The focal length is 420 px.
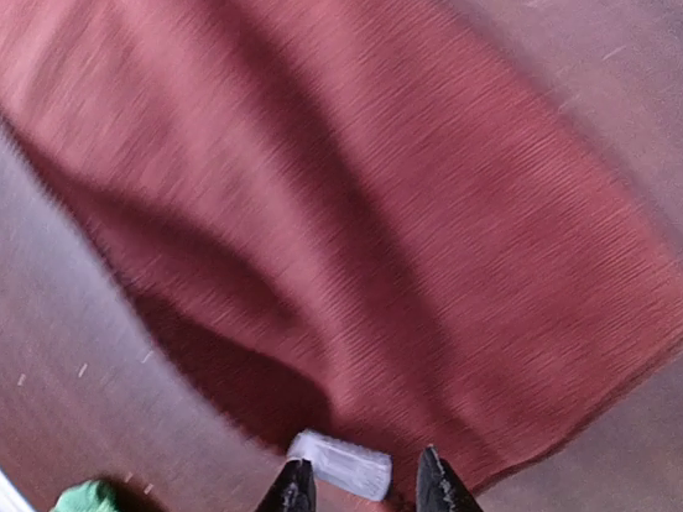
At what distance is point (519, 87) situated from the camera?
0.336ft

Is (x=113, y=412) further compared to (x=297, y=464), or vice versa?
(x=113, y=412)

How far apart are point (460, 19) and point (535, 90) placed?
0.029 meters

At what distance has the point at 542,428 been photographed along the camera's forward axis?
0.381 feet

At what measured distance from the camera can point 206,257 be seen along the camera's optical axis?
0.127m

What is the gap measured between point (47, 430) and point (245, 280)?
0.160 metres

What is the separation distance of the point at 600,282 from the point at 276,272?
0.311 feet

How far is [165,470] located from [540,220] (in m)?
0.173

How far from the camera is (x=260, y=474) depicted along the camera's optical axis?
0.469ft

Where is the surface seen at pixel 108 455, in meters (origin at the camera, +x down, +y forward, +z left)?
(0.094, 0.162, 0.111)

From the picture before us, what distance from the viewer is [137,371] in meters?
0.147

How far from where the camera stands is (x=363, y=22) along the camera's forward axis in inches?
4.25

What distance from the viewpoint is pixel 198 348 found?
135 mm

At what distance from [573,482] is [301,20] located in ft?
0.585

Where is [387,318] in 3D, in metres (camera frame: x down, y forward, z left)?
(0.017, 0.116, -0.013)

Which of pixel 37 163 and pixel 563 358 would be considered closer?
pixel 563 358

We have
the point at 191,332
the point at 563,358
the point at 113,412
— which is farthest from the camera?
the point at 113,412

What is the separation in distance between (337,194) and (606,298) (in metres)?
0.084

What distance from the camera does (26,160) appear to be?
14.3cm

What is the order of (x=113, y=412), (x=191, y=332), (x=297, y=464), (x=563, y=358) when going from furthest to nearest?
1. (x=113, y=412)
2. (x=191, y=332)
3. (x=563, y=358)
4. (x=297, y=464)

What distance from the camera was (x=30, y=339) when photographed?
16.1cm

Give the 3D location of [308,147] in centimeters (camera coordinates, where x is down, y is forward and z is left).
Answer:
(-3.0, 11.5, 0.9)

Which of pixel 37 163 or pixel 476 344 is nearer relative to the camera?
pixel 476 344
